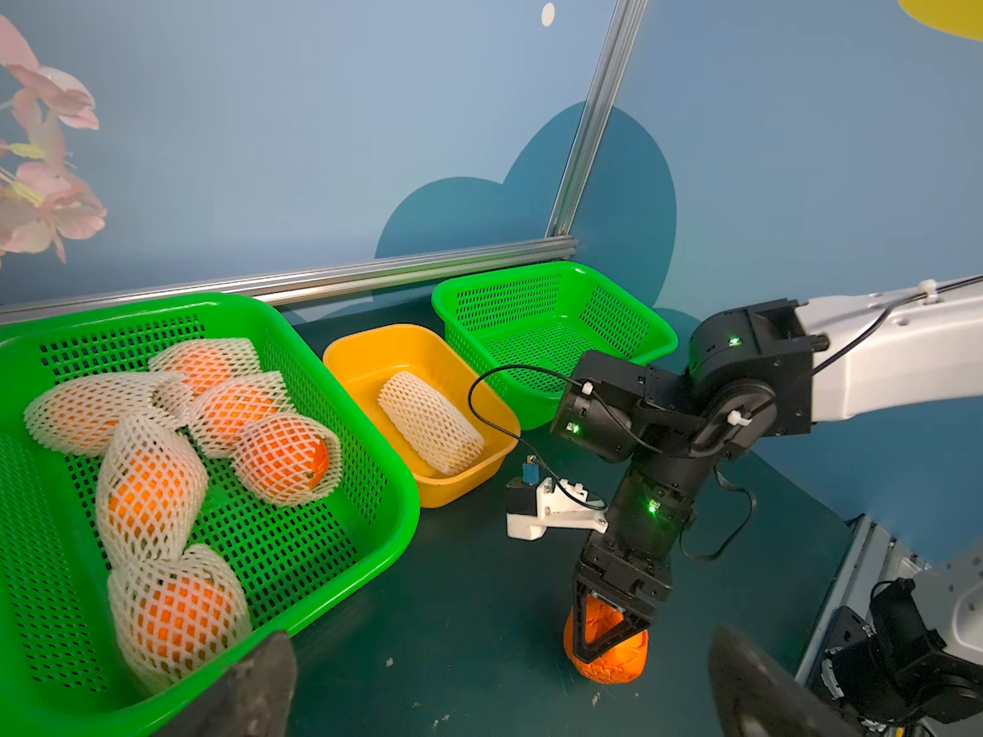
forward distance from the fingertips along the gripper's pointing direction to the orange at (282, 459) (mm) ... 241
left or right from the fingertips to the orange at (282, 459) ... left
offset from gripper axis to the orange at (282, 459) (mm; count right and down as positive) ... [-196, 128]
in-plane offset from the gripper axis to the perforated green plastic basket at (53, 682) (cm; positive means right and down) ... [-26.7, 16.4]
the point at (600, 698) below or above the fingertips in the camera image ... below
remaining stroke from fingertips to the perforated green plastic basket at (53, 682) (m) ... 0.082
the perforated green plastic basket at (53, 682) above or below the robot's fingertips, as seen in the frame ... below
